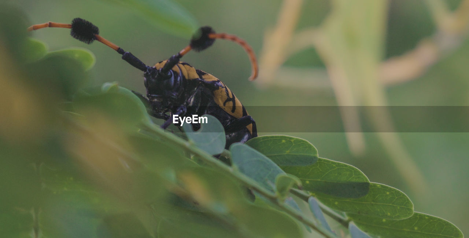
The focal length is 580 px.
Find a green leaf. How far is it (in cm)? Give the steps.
Position in the image: (373, 203)
Edges: (311, 194), (413, 204)
Span in pixels = √((413 - 311)² + (204 - 194)²) = 102 px
Physical span ≈ 1.4 cm
Distance from the camera = focal length · physical span / span in pixels = 580 · 1.4 / 102 = 8.0 cm
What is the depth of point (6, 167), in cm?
5.8
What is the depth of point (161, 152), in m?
0.065
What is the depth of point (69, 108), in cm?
6.4
